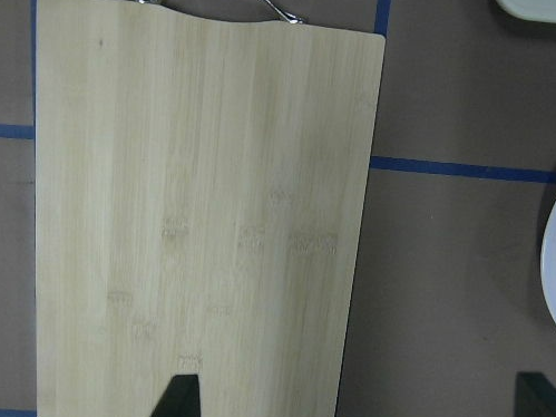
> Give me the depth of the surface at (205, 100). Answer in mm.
368mm.
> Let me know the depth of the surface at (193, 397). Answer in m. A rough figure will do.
0.14m.
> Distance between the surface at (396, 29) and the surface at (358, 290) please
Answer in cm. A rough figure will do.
20cm.
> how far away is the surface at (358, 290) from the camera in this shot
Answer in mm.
417mm.
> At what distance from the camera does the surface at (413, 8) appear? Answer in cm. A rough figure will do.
36cm.
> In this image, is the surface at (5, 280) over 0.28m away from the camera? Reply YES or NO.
YES.
